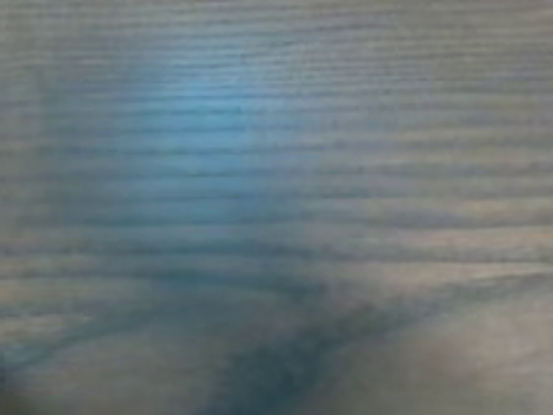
Operator: Where along the depth axis is point (546, 298), counting from the camera?
Robot: 222 mm
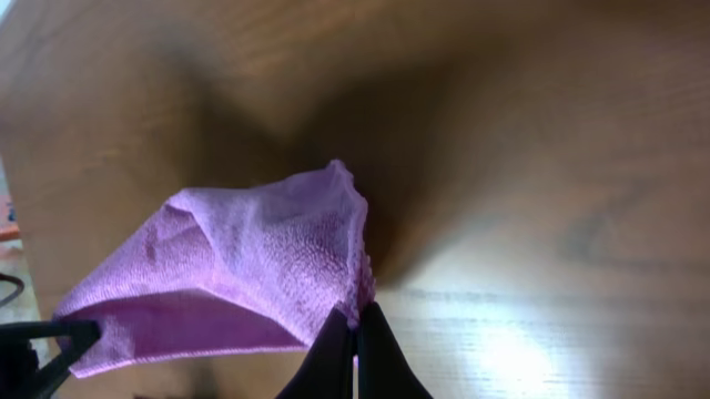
Operator: Where along the depth axis is point (296, 98), counting from the camera?
Robot: 335 mm
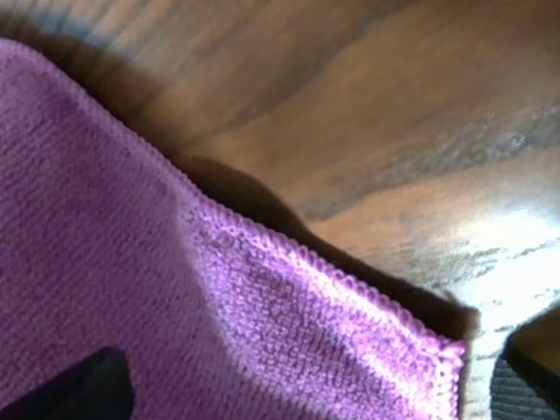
Operator: Where along the depth axis is point (308, 196), counting from the camera?
Robot: 107 mm
